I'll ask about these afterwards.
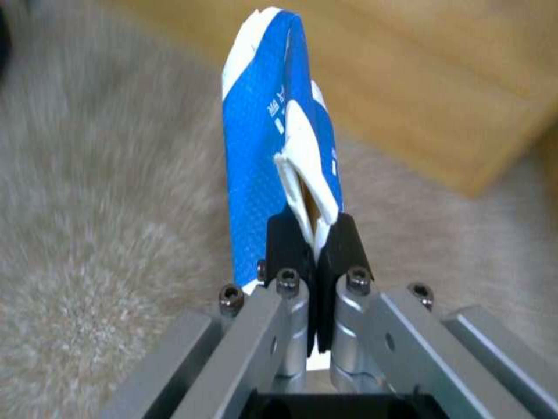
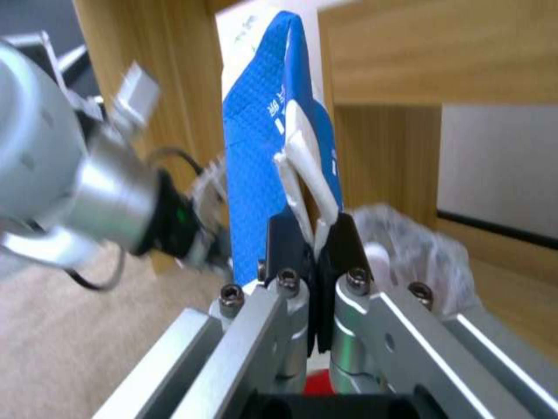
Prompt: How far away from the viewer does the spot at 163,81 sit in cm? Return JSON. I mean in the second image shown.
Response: {"value_cm": 84.4}

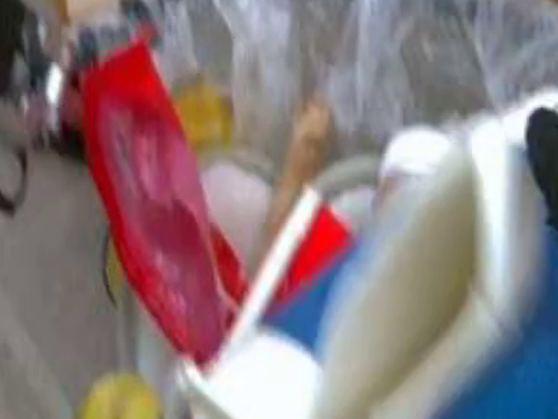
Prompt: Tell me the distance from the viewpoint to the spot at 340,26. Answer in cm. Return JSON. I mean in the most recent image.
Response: {"value_cm": 26.3}

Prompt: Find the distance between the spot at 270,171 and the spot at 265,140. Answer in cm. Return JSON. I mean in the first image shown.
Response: {"value_cm": 1.2}

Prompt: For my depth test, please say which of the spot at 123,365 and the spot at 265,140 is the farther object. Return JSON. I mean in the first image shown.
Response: {"value": "spot at 123,365"}

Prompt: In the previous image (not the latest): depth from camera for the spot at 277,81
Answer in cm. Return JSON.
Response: {"value_cm": 13.4}

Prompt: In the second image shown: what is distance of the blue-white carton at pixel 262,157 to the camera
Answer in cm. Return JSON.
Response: {"value_cm": 13.5}

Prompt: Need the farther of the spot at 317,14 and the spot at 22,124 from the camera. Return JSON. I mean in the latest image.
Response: {"value": "spot at 317,14"}

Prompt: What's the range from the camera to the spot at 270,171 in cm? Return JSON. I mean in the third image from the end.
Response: {"value_cm": 13.7}

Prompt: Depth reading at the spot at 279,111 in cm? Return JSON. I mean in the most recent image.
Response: {"value_cm": 27.2}

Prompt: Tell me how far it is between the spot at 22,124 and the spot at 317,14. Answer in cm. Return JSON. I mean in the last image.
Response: {"value_cm": 11.3}

